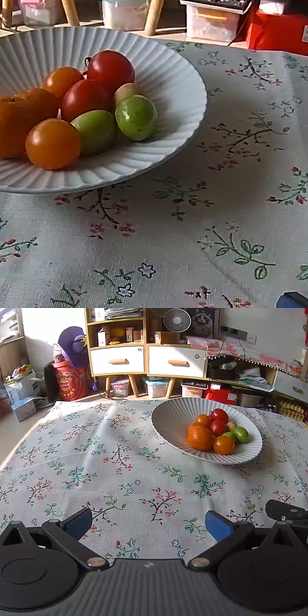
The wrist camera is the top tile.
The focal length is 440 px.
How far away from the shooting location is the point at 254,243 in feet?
0.811

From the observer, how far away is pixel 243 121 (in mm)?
343

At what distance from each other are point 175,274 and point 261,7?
105.2 centimetres

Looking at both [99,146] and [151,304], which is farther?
[99,146]

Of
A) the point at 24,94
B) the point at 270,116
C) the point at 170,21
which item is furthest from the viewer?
the point at 170,21

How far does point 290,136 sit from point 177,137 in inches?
4.31

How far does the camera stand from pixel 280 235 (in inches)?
9.87

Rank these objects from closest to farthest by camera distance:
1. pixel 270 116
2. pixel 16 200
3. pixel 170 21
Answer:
pixel 16 200, pixel 270 116, pixel 170 21

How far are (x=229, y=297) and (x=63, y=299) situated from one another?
0.085m

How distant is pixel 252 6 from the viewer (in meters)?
1.157

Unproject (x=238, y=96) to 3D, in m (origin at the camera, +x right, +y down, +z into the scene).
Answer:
(0.072, -0.049, 0.371)

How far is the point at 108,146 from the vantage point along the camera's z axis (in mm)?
285

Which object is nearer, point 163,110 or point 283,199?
point 283,199

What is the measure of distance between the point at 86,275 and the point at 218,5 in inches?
40.16

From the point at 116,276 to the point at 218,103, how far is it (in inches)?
7.44

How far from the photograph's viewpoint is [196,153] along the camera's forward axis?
0.309m

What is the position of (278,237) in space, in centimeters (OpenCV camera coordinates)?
(7.4, 4.8, 25.0)

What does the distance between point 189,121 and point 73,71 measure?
0.348ft

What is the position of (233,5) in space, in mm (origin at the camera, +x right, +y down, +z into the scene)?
(212, -396, 1116)

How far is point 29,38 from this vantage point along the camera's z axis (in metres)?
0.370

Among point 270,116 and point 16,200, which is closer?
point 16,200

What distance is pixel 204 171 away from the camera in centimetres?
29.6

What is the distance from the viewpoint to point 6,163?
0.266 meters
